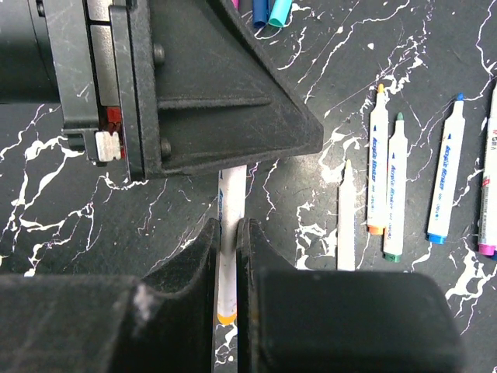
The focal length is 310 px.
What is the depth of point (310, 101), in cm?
23.8
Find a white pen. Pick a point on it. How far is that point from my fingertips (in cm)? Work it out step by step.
Where the fingertips would meet: pixel (232, 223), depth ≈ 14.9 cm
White pen: pixel (397, 144), depth ≈ 22.4 cm
Forward = object depth - fingertip depth = 22.4 - 14.9 = 7.5 cm
Right of the fingertips ≈ 11.8 cm
Down from the fingertips ≈ -5.0 cm
Straight-line distance = √(forward² + right² + down²) = √(7.5² + 11.8² + (-5.0)²) = 14.8 cm
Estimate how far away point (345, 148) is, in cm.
23.6
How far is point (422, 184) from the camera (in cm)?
23.1
